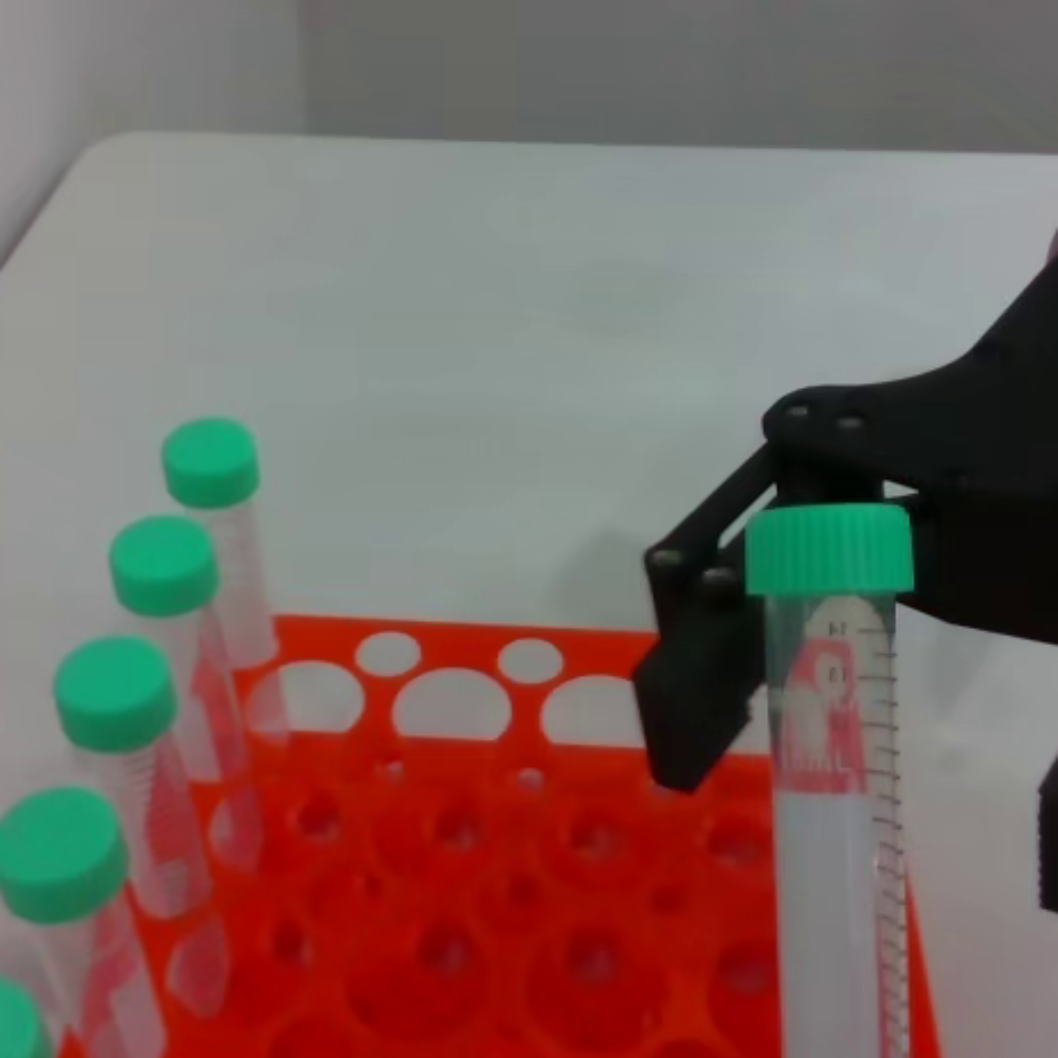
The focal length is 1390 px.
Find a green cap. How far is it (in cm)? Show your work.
Location: (55, 846)
Edges: (37, 793), (79, 916)
Apparent size = √((79 - 37)² + (916 - 793)²) = 130 px
True size ≈ 2.3 cm
Depth = focal length × true size / apparent size = 1390 × 2.3 / 130 = 24.6 cm
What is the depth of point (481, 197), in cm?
66.2
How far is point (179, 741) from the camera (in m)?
0.31
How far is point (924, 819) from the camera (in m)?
0.38
